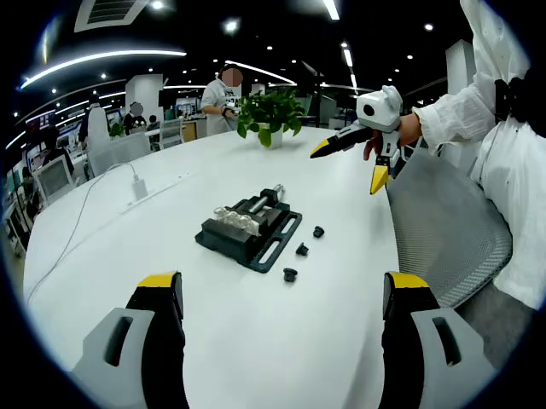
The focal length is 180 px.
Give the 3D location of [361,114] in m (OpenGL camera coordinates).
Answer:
(0.143, 0.147, -0.265)

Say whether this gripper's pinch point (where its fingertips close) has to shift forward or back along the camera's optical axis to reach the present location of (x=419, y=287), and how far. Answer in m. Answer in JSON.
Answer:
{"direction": "back", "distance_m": 0.048}

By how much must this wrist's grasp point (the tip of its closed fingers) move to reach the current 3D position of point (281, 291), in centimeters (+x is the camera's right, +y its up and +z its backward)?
(-0.1, -5.6, -8.5)

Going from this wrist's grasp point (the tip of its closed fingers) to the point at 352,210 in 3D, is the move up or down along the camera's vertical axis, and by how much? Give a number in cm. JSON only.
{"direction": "up", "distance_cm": 3.4}

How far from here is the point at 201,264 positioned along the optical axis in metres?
0.23

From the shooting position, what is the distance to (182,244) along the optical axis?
10.30 inches

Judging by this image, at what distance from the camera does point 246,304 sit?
0.18 m

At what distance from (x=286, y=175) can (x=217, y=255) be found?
35.1 centimetres

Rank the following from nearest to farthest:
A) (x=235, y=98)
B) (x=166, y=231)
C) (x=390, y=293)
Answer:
(x=390, y=293) → (x=166, y=231) → (x=235, y=98)

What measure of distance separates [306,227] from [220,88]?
1588mm

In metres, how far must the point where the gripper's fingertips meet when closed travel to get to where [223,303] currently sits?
0.11

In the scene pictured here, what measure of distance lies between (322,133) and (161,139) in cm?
258.9

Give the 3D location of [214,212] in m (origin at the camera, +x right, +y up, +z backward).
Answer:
(-0.095, -0.020, -0.255)

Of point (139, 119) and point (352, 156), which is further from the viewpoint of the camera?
point (139, 119)

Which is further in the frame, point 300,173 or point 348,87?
point 348,87

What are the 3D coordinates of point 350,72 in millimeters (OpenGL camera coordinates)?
(2070, 3695, -3969)

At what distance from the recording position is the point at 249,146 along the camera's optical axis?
91.8cm

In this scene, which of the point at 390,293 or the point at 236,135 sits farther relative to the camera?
the point at 236,135

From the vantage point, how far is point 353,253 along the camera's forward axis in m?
0.26

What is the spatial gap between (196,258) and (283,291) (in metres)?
0.14

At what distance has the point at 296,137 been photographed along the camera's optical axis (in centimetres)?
120.6

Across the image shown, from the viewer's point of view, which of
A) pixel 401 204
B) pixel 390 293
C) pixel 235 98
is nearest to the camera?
pixel 390 293

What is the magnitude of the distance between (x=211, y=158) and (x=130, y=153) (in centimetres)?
66.6

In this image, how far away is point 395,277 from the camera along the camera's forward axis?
0.275 ft

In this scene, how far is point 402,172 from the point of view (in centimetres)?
42.4

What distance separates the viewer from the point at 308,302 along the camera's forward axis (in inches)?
7.34

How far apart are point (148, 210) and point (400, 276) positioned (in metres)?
0.46
